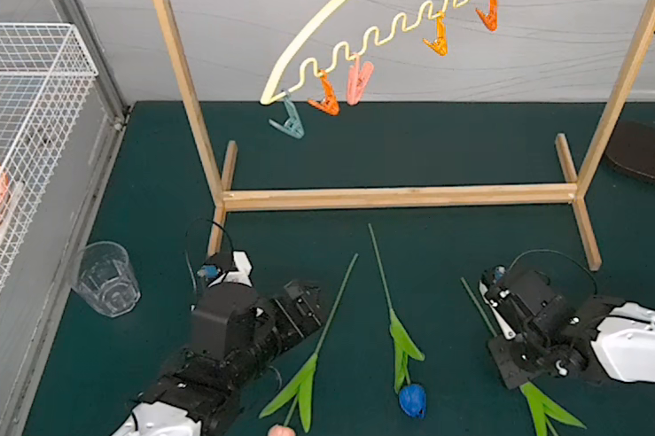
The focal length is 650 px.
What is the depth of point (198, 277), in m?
0.78
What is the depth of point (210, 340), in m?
0.66
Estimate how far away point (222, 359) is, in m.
0.67
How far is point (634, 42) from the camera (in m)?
0.84
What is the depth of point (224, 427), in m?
0.65
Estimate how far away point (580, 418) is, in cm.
86.0
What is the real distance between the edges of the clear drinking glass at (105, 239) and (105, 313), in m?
0.11
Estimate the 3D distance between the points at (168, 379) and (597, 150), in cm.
67.1
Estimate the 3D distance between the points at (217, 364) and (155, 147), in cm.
64.0
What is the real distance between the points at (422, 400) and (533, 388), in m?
0.15
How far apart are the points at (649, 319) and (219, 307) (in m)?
0.42
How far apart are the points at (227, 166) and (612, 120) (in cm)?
64.0
